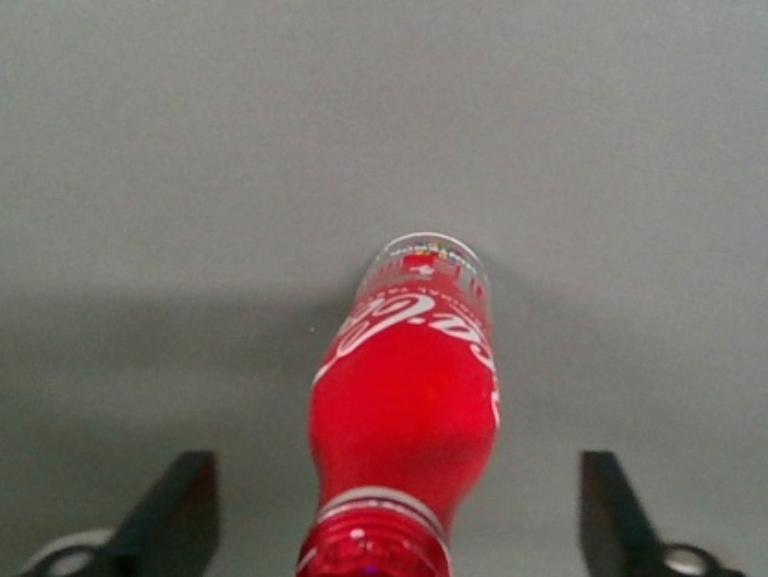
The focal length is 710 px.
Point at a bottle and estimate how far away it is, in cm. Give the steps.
Pixel: (402, 421)
Opposite edges: (311, 445), (485, 464)
Apparent size = √((485 - 311)² + (464 - 445)²) = 175 px
Actual size ≈ 4.0 cm
Depth = focal length · actual size / apparent size = 710 · 4.0 / 175 = 16.2 cm
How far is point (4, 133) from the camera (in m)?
0.288
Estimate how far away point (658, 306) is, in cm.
30.2
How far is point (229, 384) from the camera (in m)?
0.311
